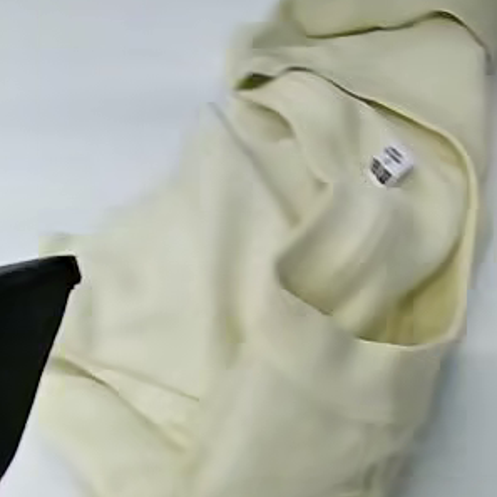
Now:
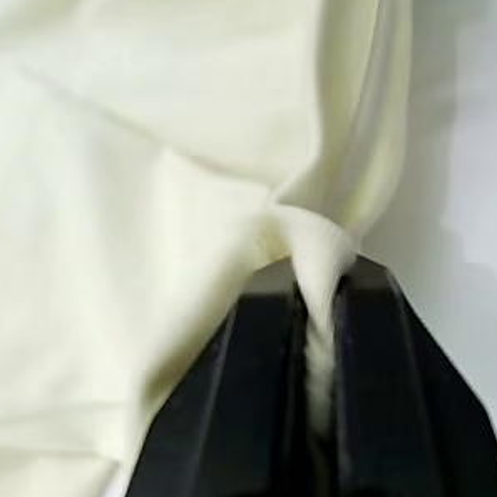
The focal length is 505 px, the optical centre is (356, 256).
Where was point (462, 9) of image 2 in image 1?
out of view
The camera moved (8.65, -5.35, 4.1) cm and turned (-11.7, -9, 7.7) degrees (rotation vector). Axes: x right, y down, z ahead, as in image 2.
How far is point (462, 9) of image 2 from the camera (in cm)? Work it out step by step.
In image 1: out of view, so can't triangulate
Depth by eye ≈ 16.8 cm
